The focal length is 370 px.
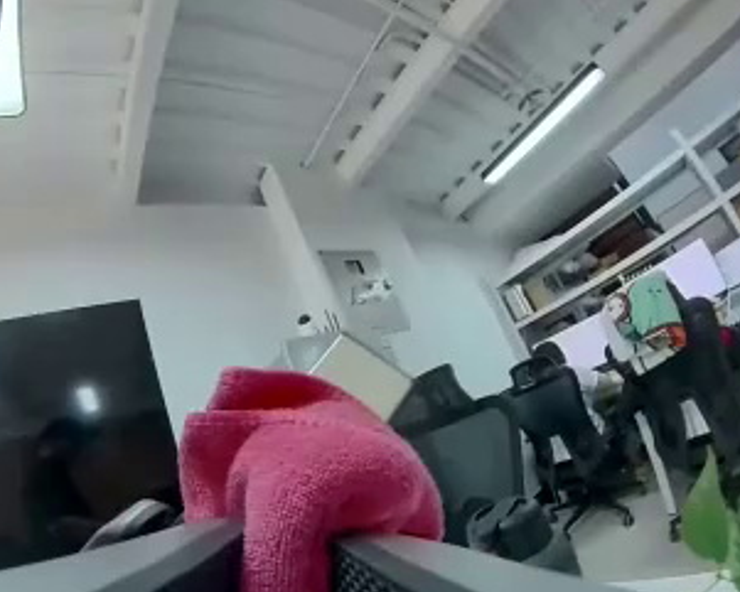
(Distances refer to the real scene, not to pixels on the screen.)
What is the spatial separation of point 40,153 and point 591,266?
4740 mm

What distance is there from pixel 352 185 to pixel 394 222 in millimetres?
421

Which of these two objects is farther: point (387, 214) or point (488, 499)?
point (387, 214)

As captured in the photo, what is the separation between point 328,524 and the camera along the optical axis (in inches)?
3.36

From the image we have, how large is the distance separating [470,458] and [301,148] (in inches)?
85.60

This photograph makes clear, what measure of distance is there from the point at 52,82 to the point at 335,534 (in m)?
2.19

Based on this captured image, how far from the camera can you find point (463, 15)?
1.86 m

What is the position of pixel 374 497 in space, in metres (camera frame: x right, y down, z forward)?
(0.003, 0.055, 0.093)

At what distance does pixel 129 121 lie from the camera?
1.51 metres

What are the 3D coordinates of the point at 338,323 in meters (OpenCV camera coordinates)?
(-0.169, 0.144, 1.988)

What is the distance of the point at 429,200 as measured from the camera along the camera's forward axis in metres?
3.62

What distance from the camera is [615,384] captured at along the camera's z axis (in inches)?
83.60

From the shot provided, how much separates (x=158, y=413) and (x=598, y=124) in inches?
152.81

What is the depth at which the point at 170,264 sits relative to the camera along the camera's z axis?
1.81m

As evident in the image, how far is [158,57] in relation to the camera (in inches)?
52.79

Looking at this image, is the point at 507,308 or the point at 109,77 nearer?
the point at 109,77

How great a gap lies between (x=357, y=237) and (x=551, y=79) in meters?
2.07

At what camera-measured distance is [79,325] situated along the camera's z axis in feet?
2.83

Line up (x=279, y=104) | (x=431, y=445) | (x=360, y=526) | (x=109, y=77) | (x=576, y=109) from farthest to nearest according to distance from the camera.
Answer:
(x=576, y=109), (x=279, y=104), (x=109, y=77), (x=431, y=445), (x=360, y=526)

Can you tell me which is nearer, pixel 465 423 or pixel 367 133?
pixel 465 423

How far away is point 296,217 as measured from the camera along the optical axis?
7.287ft

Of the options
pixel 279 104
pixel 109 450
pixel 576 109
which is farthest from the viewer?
pixel 576 109

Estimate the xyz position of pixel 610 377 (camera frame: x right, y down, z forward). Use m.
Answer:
(1.538, 0.469, 2.195)
